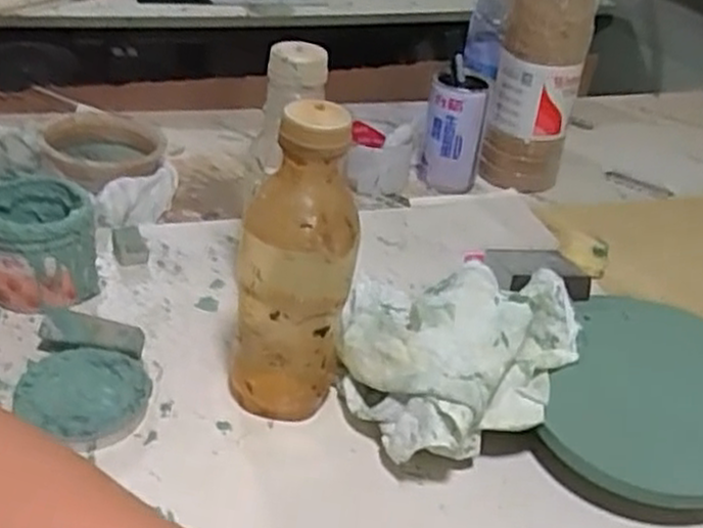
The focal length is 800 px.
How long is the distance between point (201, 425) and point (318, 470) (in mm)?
84

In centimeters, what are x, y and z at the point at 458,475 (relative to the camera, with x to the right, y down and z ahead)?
(6.8, 13.5, 51.5)

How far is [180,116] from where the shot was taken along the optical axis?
0.990 metres

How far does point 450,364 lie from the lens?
0.493 metres

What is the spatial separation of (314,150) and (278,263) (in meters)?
0.070

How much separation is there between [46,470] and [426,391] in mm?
259

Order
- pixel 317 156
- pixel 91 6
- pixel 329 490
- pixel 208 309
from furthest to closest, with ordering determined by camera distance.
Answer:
pixel 91 6 > pixel 208 309 > pixel 329 490 > pixel 317 156

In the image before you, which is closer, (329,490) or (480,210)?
(329,490)

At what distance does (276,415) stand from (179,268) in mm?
195

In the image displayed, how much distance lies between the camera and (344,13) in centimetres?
144.7

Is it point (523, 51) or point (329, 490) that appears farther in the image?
point (523, 51)

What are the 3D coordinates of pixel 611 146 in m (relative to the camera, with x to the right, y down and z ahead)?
(0.340, -0.153, 1.060)

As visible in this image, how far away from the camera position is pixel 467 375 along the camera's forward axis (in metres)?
0.485

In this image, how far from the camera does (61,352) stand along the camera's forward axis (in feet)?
1.791

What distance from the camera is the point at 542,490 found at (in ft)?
1.650

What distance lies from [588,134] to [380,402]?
69.1 cm

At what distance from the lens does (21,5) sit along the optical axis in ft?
4.374

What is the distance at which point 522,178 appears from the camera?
35.86 inches

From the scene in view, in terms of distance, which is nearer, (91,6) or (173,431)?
(173,431)

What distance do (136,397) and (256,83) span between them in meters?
0.562

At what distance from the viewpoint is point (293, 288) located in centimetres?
46.8

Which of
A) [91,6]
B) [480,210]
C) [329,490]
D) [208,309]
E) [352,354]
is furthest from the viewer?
[91,6]

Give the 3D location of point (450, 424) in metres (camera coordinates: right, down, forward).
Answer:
(0.058, 0.095, 0.475)
